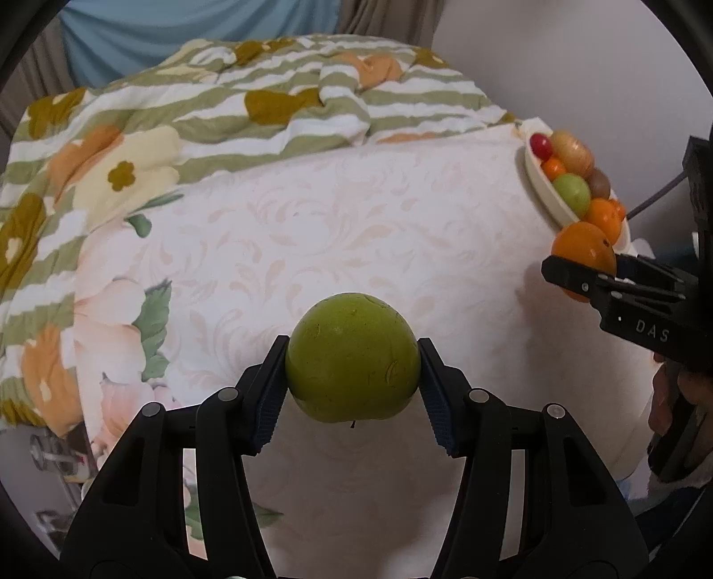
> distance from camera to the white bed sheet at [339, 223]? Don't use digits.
One hundred ninety-eight millimetres.
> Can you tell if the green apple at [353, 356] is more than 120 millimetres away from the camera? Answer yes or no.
No.
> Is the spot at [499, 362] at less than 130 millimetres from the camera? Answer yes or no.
No.
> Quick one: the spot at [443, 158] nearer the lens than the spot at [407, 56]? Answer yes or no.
Yes.
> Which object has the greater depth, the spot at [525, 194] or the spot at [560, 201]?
The spot at [525, 194].
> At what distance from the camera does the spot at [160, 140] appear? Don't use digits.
Four hundred four millimetres.
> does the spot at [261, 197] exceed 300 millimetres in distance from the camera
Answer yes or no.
No.
